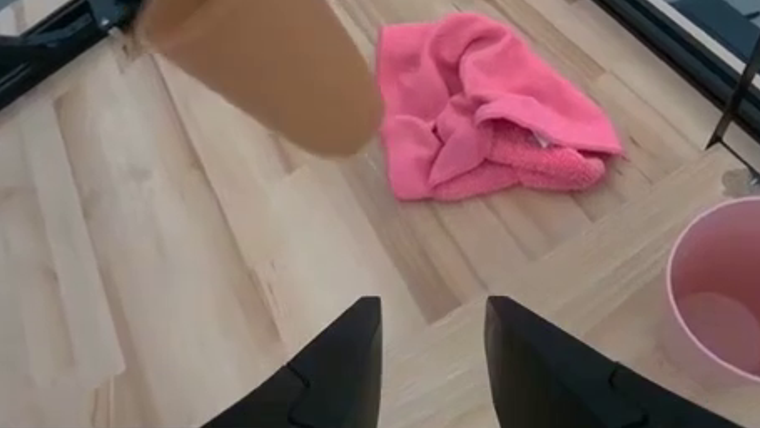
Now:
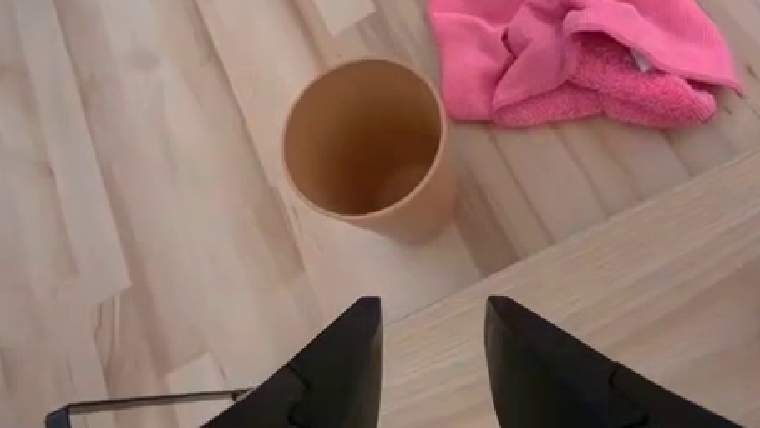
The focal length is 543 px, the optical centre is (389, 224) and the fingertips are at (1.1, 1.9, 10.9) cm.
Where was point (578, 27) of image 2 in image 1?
[486, 116]
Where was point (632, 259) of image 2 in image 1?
[548, 293]
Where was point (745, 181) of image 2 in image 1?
[633, 223]
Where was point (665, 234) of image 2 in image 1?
[573, 270]
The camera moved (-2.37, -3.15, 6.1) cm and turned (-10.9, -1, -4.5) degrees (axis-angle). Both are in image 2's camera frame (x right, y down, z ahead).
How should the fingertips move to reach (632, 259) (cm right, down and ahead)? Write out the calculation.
Same point in image 1: (548, 293)
Lens distortion: small
With the camera's turn undone = (548, 293) rotated by (10.9, 1, 4.5) degrees = (555, 202)
Disparity in x = 555 − 632 = -77 px
Pixels from centre = 555 − 389 = 166 px
Depth = (focal length × move right − pixels from centre × move ahead) ÷ disparity = (543 × (-2.37) − 166 × 6.1) ÷ (-77) = (-1286.91 − 1012.6) ÷ (-77) = -2299.51 ÷ (-77) = 29.9 cm
Right of the camera = (x − centre x) × depth ÷ focal length = (632 − 389) × 29.9 ÷ 543 = 13.4 cm
Down from the camera = (y − centre y) × depth ÷ focal length = (259 − 224) × 29.9 ÷ 543 = 1.9 cm
Offset = (right, down, depth) − fingertips = (13.4, 1.9, 29.9) − (1.1, 1.9, 10.9) = (12.3, 0.0, 19.0) cm
If I closed now, would that point be between the fingertips? no
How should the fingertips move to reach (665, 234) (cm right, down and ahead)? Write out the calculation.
Same point in image 1: (573, 270)
Lens distortion: small
With the camera's turn undone = (573, 270) rotated by (10.9, 1, 4.5) degrees = (583, 181)
Disparity in x = 583 − 665 = -82 px
Pixels from centre = 583 − 389 = 194 px
Depth = (focal length × move right − pixels from centre × move ahead) ÷ disparity = (543 × (-2.37) − 194 × 6.1) ÷ (-82) = (-1286.91 − 1183.4) ÷ (-82) = -2470.31 ÷ (-82) = 30.1 cm
Right of the camera ≈ 15.5 cm
Down from the camera ≈ 0.6 cm
Offset = (right, down, depth) − fingertips = (15.5, 0.6, 30.1) − (1.1, 1.9, 10.9) = (14.4, -1.3, 19.2) cm
If I closed now, would that point be between the fingertips? no
